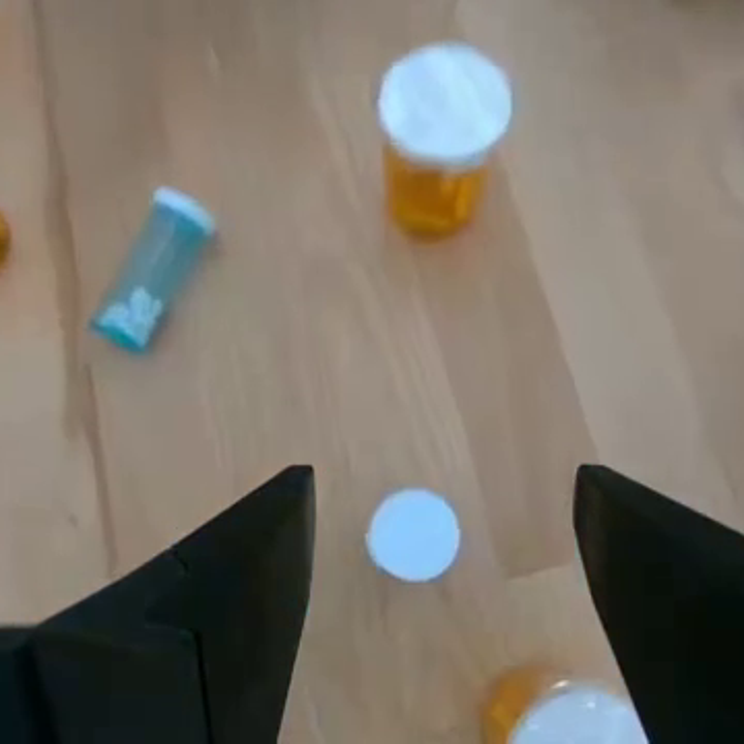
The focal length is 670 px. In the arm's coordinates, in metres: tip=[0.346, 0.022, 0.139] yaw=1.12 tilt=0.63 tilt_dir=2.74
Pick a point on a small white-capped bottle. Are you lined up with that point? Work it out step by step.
Small white-capped bottle: at (414, 532)
Going straight down, the gripper lands at: (423, 521)
Error right in the picture ≈ -0.003 m
Error up in the picture ≈ -0.003 m
Picture right, in the arm's axes = (cos(yaw), sin(yaw)) = (cos(1.12), sin(1.12)) = (0.436, 0.900)
Picture up, in the arm's axes = (-sin(yaw), cos(yaw)) = (-0.900, 0.436)
Move = error right × picture right + error up × picture up = -0.003 × (0.436, 0.900) + (-0.003) × (-0.900, 0.436) = (0.001, -0.004) m
Target = tip + move = (0.346, 0.022) + (0.001, -0.004) = (0.347, 0.018) m
Length of the move = √(0.001² + (-0.004)²) = 0.004 m
Lined up (within 0.02 m)? 0.004 < 0.02, so yes
